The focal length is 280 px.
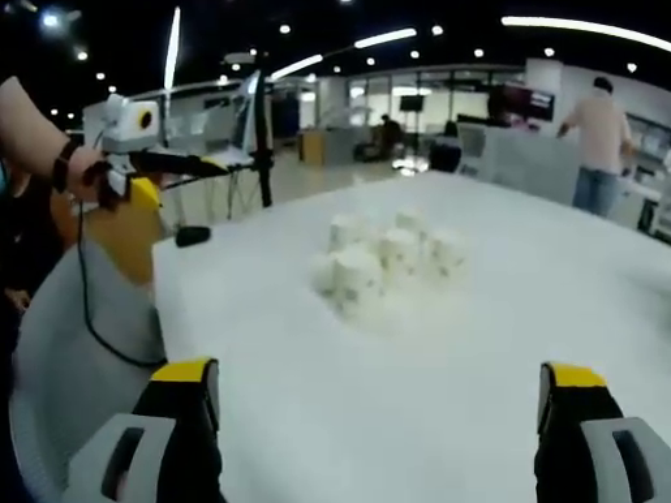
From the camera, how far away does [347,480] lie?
0.169 metres

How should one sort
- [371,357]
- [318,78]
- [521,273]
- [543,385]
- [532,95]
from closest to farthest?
[543,385]
[371,357]
[521,273]
[532,95]
[318,78]

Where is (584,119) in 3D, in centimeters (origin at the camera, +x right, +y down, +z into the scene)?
(196.4, -108.4, 135.5)

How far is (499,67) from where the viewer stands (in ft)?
12.373

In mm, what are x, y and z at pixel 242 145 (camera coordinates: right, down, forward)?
(-263, -288, 698)

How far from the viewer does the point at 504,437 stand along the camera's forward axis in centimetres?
17.6

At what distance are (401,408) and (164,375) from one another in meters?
0.220

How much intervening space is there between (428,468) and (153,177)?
0.465 metres

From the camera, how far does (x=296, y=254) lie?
53.0cm

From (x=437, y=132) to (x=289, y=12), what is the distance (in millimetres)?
3590

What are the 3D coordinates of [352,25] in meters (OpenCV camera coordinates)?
(0.126, -3.886, 3.604)

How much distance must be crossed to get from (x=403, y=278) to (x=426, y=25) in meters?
4.986

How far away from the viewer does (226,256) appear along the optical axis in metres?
0.541

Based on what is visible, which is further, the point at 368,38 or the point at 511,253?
the point at 368,38

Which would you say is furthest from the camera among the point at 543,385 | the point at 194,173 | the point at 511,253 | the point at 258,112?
the point at 258,112

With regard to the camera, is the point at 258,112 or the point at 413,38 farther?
the point at 413,38

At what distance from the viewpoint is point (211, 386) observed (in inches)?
3.58

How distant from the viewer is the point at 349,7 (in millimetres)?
2988

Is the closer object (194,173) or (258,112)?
(194,173)

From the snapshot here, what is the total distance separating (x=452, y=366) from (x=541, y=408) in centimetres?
21.4

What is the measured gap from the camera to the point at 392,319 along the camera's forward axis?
0.350m

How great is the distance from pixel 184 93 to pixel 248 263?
6096 mm

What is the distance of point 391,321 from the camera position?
348mm
